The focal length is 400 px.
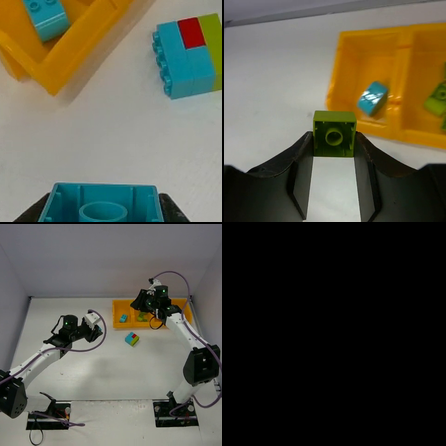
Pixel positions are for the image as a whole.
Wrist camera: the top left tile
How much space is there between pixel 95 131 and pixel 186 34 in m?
0.120

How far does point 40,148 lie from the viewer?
1.193 ft

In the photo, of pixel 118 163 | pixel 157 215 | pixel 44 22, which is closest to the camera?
pixel 157 215

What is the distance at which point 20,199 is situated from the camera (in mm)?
344

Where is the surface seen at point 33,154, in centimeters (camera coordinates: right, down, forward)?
(-7.1, 4.0, 36.2)

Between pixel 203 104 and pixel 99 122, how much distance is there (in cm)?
9.7

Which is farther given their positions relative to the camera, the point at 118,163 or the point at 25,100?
the point at 25,100

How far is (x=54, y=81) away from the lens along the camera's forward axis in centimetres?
35.5

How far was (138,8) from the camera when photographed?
425 mm

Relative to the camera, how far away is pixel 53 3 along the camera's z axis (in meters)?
0.382

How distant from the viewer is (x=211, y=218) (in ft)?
1.060

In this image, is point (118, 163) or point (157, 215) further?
point (118, 163)

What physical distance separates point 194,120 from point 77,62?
0.119 meters

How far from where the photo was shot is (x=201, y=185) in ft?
1.105

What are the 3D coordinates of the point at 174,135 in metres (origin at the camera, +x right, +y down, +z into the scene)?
(0.058, 0.023, 0.359)

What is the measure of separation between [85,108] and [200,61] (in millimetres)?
113

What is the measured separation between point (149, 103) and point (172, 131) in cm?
3.5

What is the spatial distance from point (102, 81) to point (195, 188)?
0.444 ft

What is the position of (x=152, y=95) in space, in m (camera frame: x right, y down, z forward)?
(0.039, -0.013, 0.379)

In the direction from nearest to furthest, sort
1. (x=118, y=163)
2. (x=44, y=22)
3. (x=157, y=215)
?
(x=157, y=215) < (x=118, y=163) < (x=44, y=22)

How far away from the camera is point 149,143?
0.358 metres

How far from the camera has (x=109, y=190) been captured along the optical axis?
13.0 centimetres
